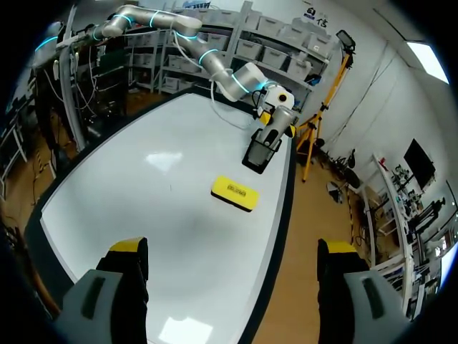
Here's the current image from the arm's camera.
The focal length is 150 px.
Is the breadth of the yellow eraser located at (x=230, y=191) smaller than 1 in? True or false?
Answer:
False
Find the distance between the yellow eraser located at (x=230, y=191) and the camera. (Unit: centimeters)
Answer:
34.4 cm
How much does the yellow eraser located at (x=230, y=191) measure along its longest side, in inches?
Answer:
4.2 in
